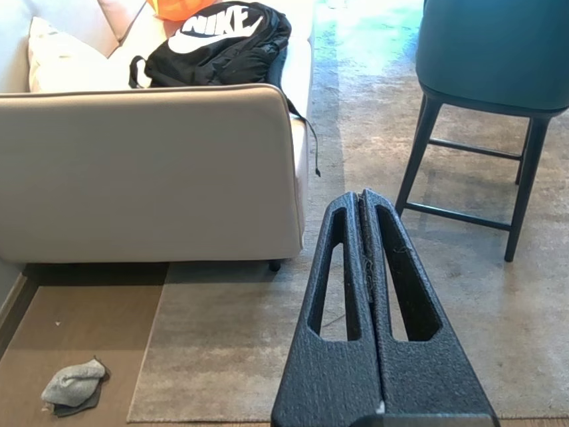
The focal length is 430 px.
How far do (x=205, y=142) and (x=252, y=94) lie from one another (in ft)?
0.48

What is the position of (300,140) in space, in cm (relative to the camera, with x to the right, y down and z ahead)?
(4.2, -18.0, 107.6)

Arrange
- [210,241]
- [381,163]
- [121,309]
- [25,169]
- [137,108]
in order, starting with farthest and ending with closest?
[381,163]
[121,309]
[210,241]
[25,169]
[137,108]

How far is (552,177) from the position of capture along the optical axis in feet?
4.82

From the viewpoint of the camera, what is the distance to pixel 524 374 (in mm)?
1031

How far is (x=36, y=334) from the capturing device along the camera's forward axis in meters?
1.27

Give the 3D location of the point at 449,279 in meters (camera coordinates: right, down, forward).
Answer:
(0.493, 0.198, 1.240)

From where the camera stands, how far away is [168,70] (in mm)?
1216

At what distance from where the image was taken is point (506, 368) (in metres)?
1.05

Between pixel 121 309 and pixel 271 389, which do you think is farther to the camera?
pixel 121 309

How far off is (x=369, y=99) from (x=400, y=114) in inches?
6.60

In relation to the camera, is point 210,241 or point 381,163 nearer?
point 210,241

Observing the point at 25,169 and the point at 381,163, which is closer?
the point at 25,169

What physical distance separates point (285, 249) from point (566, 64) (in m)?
0.77

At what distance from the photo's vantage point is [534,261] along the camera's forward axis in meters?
1.25

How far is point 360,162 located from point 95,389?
3.657ft

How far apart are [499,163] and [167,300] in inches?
49.41

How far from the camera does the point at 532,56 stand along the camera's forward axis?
32.63 inches

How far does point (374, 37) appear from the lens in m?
2.24

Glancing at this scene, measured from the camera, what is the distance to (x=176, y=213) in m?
1.06

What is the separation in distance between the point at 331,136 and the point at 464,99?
799 millimetres

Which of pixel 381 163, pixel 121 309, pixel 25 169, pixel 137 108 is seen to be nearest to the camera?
pixel 137 108

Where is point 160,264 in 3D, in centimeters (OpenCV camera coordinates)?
(-39.0, 16.4, 139.7)
